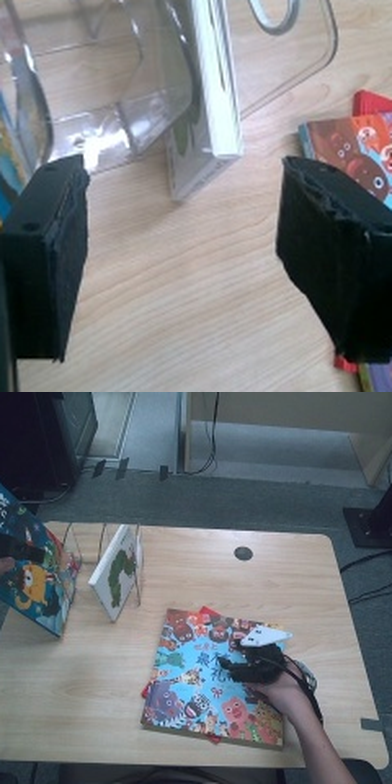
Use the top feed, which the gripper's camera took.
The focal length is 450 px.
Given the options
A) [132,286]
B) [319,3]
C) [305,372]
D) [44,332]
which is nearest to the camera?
[44,332]

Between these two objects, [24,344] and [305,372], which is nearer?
[24,344]

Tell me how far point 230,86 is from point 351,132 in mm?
209

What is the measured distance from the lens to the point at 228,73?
0.23 m

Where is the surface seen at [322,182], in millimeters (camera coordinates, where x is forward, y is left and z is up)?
(96, -25, 3)

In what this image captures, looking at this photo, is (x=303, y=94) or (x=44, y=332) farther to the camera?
(x=303, y=94)

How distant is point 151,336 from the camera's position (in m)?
0.33

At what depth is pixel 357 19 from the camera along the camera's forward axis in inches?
18.30

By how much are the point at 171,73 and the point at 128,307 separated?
0.17 meters

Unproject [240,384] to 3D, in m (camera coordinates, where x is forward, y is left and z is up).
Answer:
(0.350, -0.032, -0.142)

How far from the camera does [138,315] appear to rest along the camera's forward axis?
328 millimetres

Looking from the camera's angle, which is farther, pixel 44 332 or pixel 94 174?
pixel 94 174

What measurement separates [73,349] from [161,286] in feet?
0.25

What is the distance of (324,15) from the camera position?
0.25 meters

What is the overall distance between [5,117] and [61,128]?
0.139 feet

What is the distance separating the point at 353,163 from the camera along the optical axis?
40.2 centimetres

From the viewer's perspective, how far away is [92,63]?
347mm

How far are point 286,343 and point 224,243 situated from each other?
0.305 feet

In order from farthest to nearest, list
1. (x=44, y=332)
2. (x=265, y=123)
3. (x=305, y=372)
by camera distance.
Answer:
(x=265, y=123), (x=305, y=372), (x=44, y=332)

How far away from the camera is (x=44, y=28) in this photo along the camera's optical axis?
1.104ft

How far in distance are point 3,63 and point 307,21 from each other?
212 mm

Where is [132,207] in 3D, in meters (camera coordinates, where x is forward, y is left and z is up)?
(0.340, 0.049, -0.009)

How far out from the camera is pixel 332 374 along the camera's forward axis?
1.254ft
